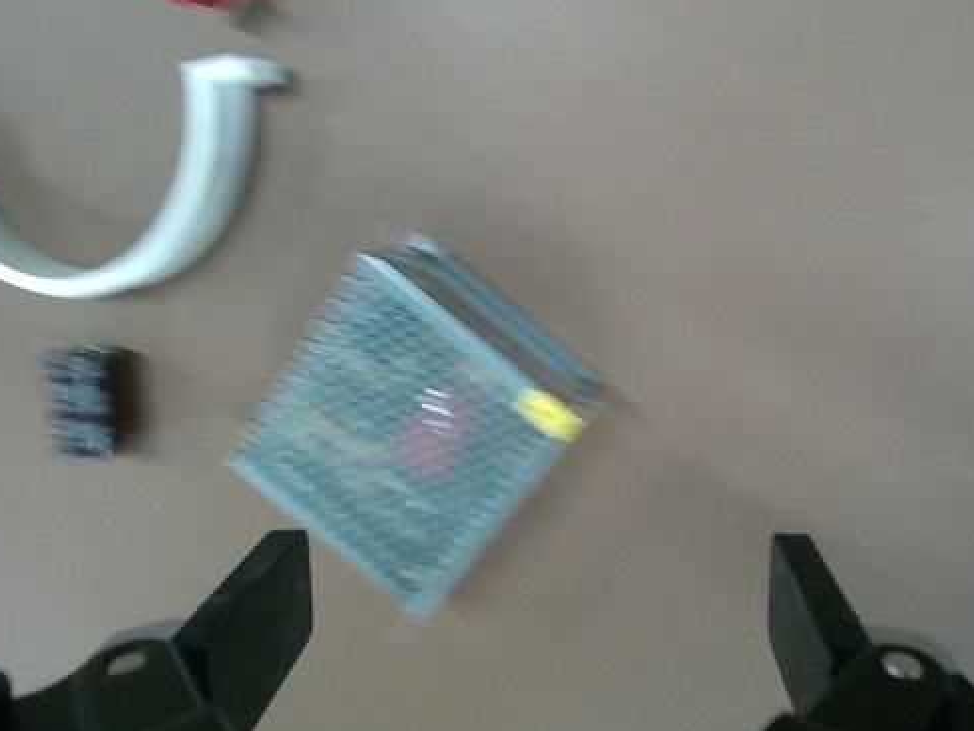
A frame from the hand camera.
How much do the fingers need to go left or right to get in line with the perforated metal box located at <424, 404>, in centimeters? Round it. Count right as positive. -5
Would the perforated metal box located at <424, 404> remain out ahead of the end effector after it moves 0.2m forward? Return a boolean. False
